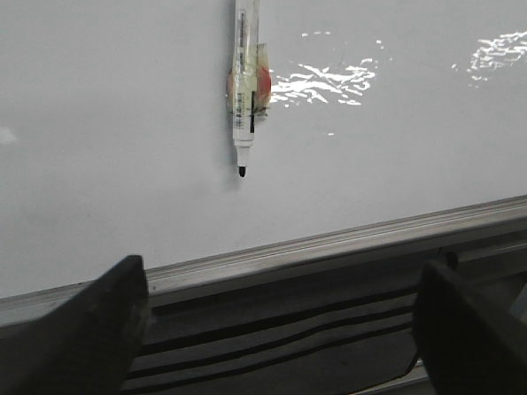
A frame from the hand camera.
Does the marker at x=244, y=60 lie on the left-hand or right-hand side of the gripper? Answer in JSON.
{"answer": "left"}

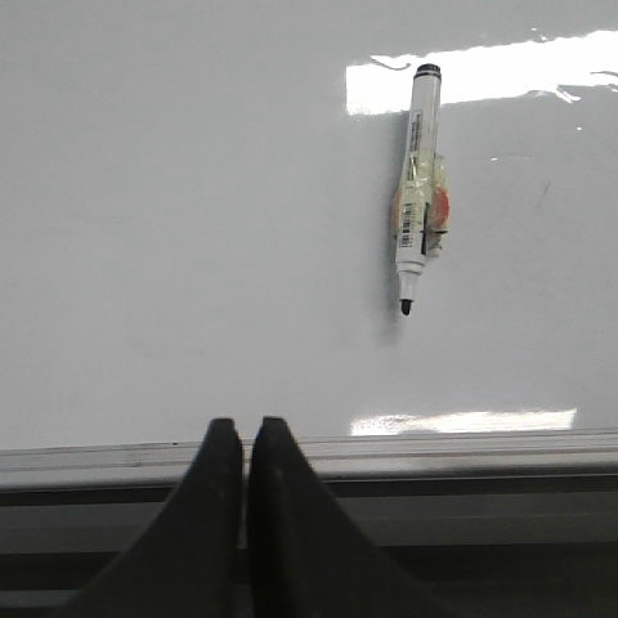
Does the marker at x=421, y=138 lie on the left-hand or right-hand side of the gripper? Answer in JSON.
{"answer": "right"}

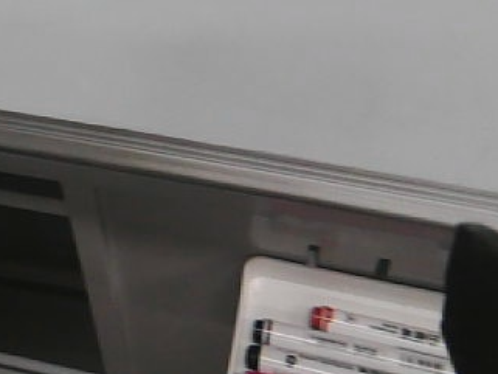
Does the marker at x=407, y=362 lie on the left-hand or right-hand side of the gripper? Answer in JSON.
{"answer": "right"}

